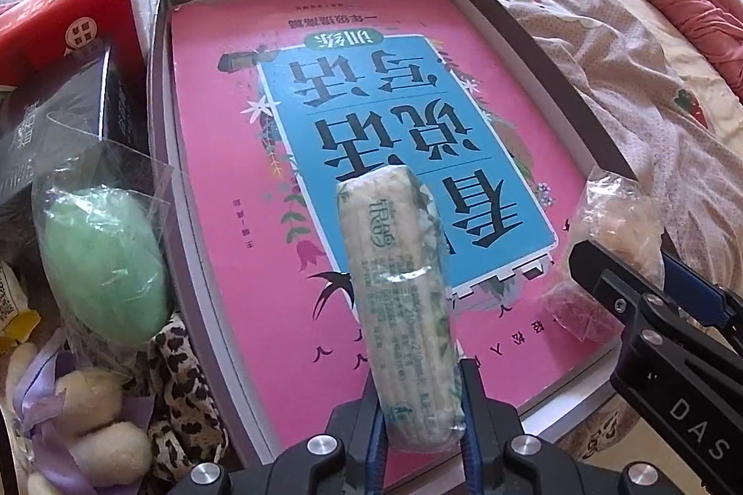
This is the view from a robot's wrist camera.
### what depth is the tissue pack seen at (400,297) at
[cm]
Somewhere near 9.3 centimetres.

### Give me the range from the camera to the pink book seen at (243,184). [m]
Roughly 0.153 metres from the viewpoint.

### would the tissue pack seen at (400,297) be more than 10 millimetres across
Yep.

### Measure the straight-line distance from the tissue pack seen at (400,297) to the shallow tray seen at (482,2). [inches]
Just about 10.2 inches.

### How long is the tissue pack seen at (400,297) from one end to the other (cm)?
I'd put the tissue pack seen at (400,297) at 7.3 centimetres.

